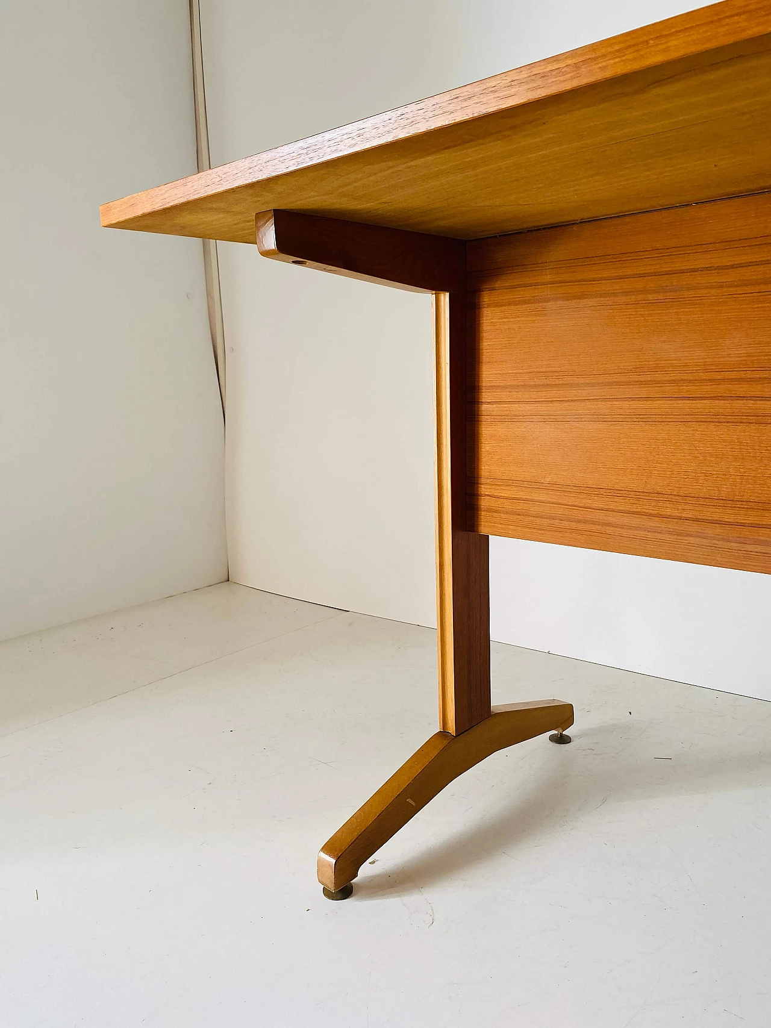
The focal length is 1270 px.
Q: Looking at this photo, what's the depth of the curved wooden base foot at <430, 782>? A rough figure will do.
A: Roughly 1.6 metres.
